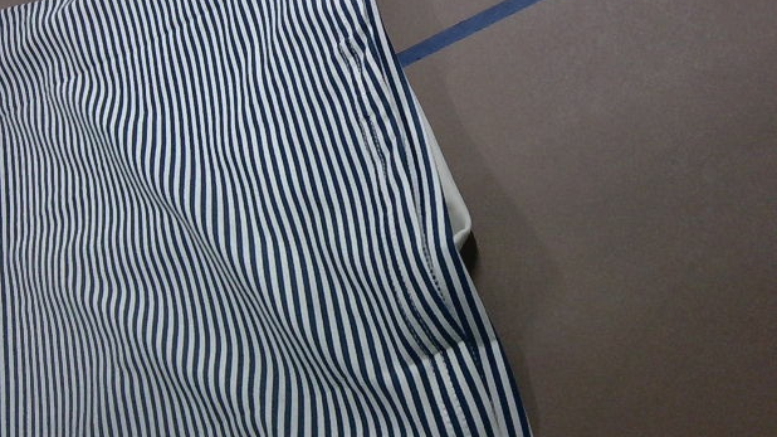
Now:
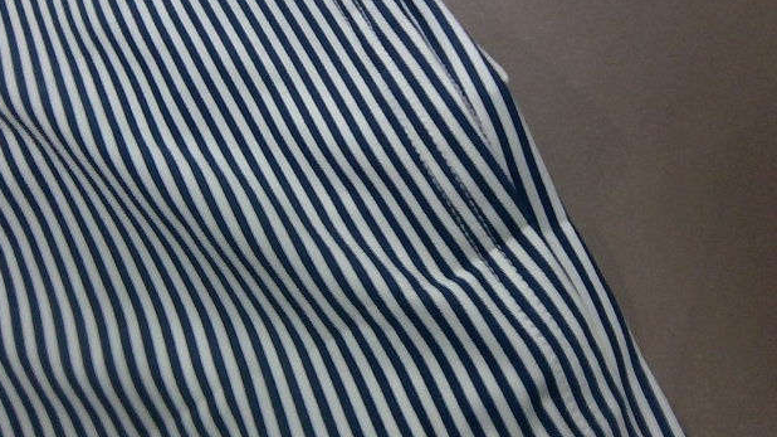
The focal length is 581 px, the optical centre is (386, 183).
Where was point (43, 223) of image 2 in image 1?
[186, 281]
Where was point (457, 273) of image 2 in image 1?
[408, 366]
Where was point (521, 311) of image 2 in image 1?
[442, 403]
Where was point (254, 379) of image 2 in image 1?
[282, 408]
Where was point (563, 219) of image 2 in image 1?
[493, 340]
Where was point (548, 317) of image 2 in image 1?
[459, 411]
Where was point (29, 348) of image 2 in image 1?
[170, 359]
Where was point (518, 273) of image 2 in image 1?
[448, 375]
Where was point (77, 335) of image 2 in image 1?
[194, 357]
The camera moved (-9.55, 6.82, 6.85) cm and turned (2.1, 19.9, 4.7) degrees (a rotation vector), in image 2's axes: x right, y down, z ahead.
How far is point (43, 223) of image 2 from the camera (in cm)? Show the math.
In image 1: (186, 281)
Lens distortion: small
Without the rotation = (186, 281) rotated by (-2.1, -19.9, -4.7) degrees = (-73, 356)
Shift in y = 356 - 223 = 133 px
Pixels from centre = 356 - 183 = 173 px
Depth = (focal length * move down - pixels from centre * move ahead) / shift = (581 * 6.82 - 173 * 6.85) / 133 = (3962.42 - 1185.05) / 133 = 2777.37 / 133 = 20.9 cm
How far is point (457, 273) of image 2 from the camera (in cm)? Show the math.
In image 1: (408, 366)
Lens distortion: small
Without the rotation = (408, 366) rotated by (-2.1, -19.9, -4.7) degrees = (217, 405)
Shift in x = 217 - 457 = -240 px
Pixels from centre = 217 - 386 = -169 px
Depth = (focal length * move right - pixels from centre * move ahead) / shift = (581 * (-9.55) - (-169) * 6.85) / (-240) = (-5548.55 - (-1157.65)) / (-240) = -4390.9 / (-240) = 18.3 cm
